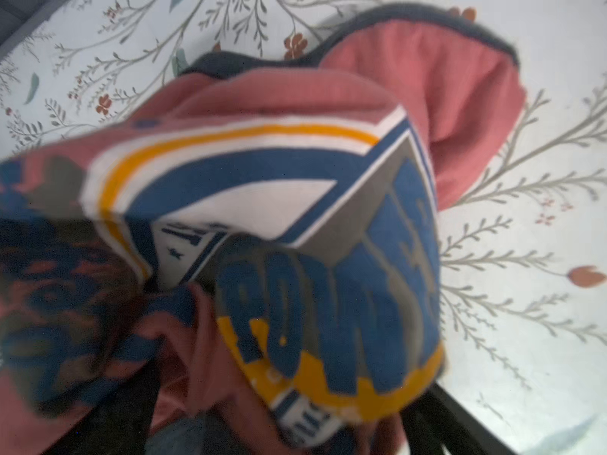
The vertical component of the cloth seen at column 274, row 193's offset from the gripper axis, in the wrist image, is 7.1 centimeters up.
